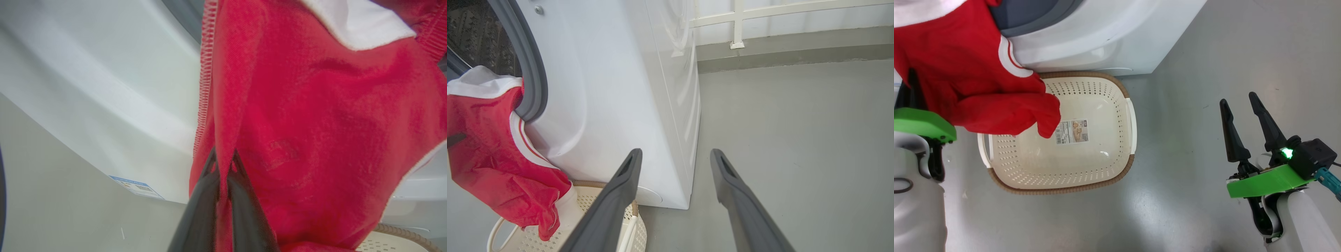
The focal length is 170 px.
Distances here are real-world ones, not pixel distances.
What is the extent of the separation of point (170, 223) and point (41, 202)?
0.964ft

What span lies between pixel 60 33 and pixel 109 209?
1.217 ft

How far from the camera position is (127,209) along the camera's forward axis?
0.36 metres

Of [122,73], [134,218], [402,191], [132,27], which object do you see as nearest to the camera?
[132,27]

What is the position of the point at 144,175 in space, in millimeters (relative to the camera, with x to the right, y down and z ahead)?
(-129, 63, 274)

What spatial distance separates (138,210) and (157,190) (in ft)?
0.27

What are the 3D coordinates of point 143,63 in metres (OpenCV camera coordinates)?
(-0.056, -0.051, 0.117)

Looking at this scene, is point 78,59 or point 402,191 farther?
point 402,191

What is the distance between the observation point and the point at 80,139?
195mm

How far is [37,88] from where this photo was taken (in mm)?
128

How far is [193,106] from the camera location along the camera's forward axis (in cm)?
14.4

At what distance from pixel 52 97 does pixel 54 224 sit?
1.186ft

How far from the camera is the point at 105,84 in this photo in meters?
0.13

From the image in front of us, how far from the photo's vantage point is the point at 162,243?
1.105ft

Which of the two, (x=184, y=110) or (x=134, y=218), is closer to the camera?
(x=184, y=110)

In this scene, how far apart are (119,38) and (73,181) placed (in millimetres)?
432

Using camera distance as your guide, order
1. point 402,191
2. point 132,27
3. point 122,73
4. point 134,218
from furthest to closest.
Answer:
1. point 134,218
2. point 402,191
3. point 122,73
4. point 132,27

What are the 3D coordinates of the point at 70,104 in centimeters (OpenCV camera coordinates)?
(-12.9, -2.8, 13.8)

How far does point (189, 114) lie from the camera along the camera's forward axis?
15.3cm

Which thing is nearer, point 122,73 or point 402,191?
point 122,73

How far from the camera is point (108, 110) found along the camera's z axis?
13.9 cm

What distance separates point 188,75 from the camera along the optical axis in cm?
12.1

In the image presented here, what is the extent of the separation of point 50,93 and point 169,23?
12.1cm
